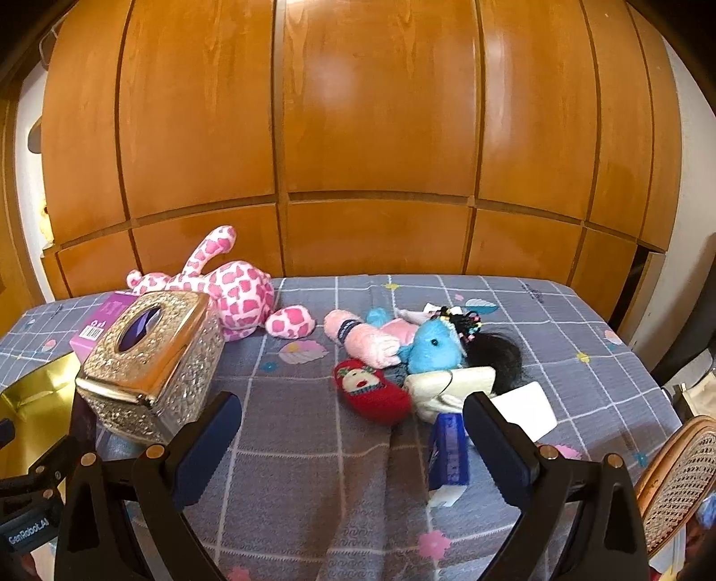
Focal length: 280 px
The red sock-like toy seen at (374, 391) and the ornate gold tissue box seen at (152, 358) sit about 21 cm from each other.
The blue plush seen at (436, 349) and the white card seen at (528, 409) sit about 12 cm from each other.
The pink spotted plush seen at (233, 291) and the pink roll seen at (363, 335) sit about 16 cm from each other.
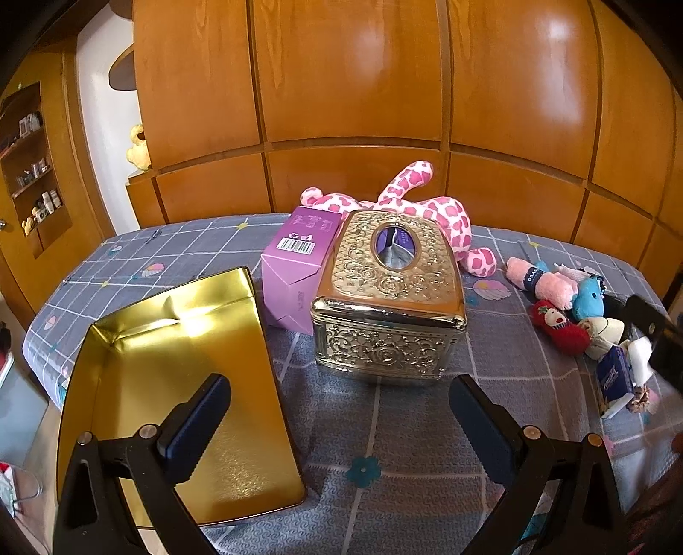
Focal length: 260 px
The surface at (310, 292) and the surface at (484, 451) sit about 21 cm from each other.
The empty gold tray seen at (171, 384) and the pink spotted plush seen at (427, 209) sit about 36 cm from each other.
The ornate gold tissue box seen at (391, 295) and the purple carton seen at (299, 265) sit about 9 cm from each other.
